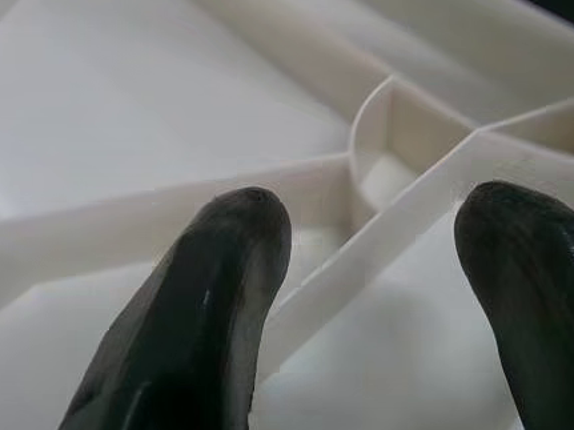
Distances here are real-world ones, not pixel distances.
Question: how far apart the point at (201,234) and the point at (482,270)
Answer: My estimate is 1.7 inches.

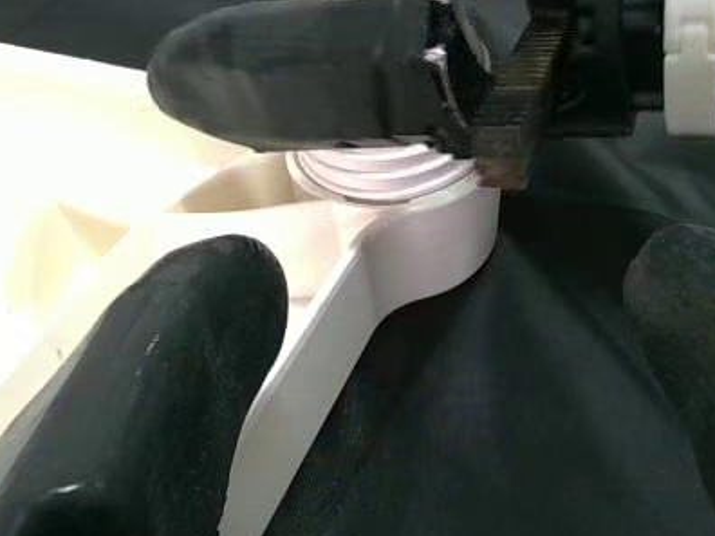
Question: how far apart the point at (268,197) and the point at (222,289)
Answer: My estimate is 4.3 inches.

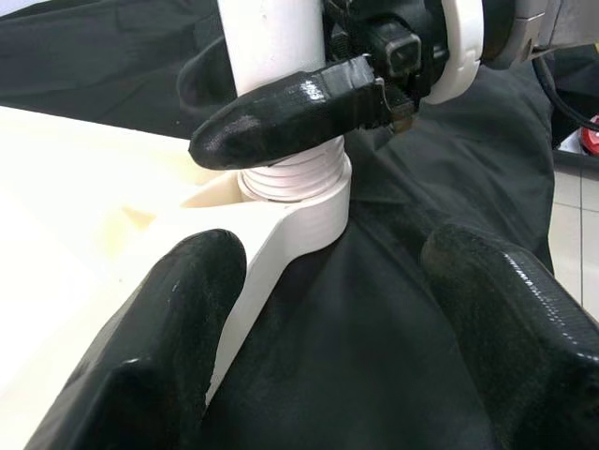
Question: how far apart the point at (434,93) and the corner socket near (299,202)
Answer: My estimate is 2.9 inches.

